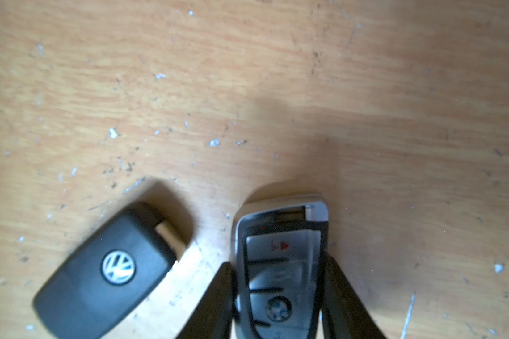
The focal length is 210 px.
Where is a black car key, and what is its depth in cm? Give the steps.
Pixel: (119, 264)
Endpoints: (80, 245), (136, 305)
Apparent span = √((136 − 80)² + (305 − 245)²) = 82 px
Actual span ≈ 3.2 cm
Depth = focal length × actual span / apparent span = 210 × 3.2 / 82 = 8.2 cm
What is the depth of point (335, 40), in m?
0.089
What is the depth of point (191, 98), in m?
0.092
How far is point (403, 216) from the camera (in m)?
0.095
